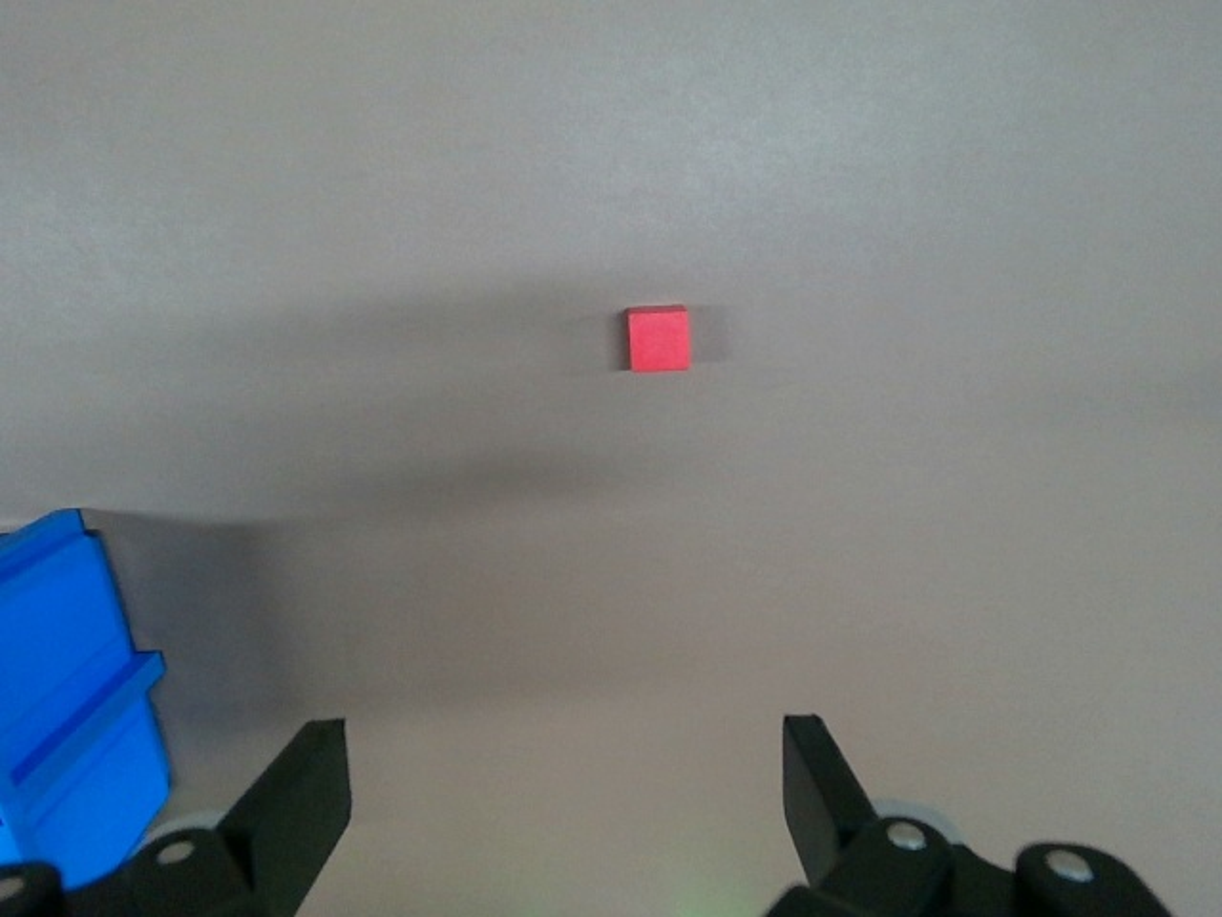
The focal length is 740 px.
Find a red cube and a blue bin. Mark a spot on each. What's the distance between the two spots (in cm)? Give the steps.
Red cube: pixel (659, 339), depth ≈ 44.2 cm
Blue bin: pixel (83, 753), depth ≈ 46.6 cm
Offset across the image ≈ 44.8 cm
Depth offset = 46.6 - 44.2 = 2.4 cm
Straight-line distance = sqrt(offset across the image^2 + depth offset^2) = sqrt(44.8^2 + 2.4^2) = 44.9 cm
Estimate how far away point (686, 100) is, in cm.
43.0
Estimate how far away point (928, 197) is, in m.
0.446
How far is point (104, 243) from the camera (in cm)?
45.3
